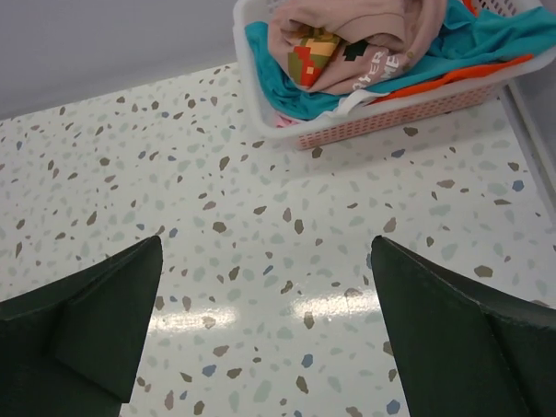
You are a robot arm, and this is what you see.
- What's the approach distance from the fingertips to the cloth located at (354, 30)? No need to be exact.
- approx. 29 centimeters
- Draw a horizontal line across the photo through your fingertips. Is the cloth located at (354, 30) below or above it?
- above
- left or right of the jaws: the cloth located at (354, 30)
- right
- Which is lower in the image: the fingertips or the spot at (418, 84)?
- the fingertips
